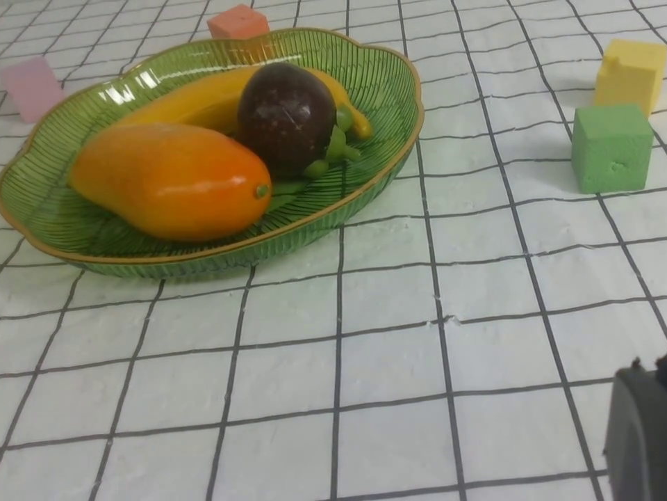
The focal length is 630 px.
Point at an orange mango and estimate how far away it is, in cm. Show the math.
Pixel: (171, 179)
Endpoints: (162, 238), (178, 124)
Apparent size = sqrt((178 - 162)^2 + (238 - 124)^2) = 115 px
Actual size ≈ 5.9 cm
Distance = focal length * actual size / apparent size = 630 * 5.9 / 115 = 32.3 cm
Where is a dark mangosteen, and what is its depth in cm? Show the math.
Pixel: (285, 117)
Endpoints: (248, 81), (325, 153)
Apparent size = sqrt((325 - 248)^2 + (153 - 81)^2) = 105 px
Actual size ≈ 5.8 cm
Distance = focal length * actual size / apparent size = 630 * 5.8 / 105 = 34.8 cm
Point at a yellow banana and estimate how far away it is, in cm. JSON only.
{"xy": [185, 103], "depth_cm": 38.8}
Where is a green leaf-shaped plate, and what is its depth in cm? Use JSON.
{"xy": [38, 209], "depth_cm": 36.2}
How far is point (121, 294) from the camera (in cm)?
32.7
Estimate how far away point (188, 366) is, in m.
0.288
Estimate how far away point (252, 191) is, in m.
0.321
